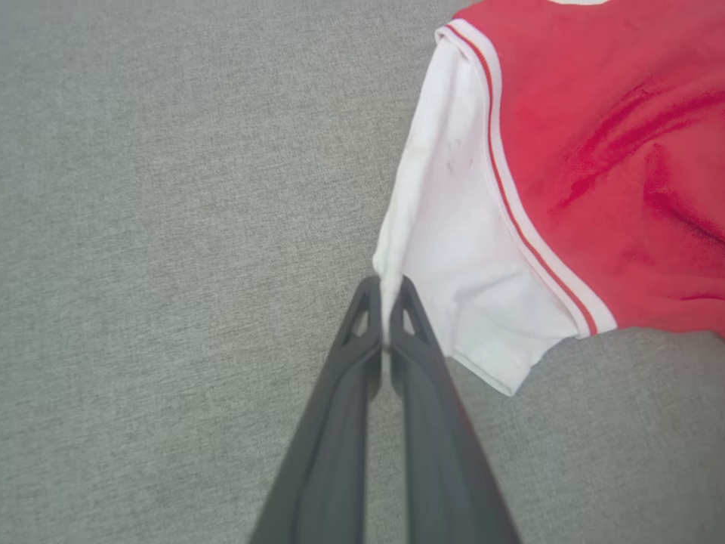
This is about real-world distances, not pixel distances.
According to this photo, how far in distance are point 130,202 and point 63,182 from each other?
0.042 meters

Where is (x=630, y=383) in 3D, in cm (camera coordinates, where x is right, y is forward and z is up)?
(13.1, 16.8, -5.5)

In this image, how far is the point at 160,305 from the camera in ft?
0.599

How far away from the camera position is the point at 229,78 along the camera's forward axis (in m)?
0.221

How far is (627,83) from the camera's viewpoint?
19.3 cm

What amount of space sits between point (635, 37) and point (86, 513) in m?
0.386

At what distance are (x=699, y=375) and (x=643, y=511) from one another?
0.073 metres

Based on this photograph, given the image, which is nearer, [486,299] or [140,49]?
[486,299]

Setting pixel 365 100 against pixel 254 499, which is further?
pixel 365 100

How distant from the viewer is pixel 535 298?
0.172 meters

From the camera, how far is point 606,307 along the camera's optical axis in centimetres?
16.9

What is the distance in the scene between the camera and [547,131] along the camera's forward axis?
7.46 inches

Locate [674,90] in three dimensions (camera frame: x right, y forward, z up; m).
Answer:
(0.184, 0.192, 0.108)

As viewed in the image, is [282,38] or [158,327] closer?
[158,327]

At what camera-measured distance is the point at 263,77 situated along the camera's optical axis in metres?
0.220

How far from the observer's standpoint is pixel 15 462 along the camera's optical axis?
0.169 metres

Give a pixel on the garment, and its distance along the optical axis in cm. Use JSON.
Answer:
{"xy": [673, 151], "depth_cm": 17.8}

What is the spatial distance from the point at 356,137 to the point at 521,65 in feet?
0.339
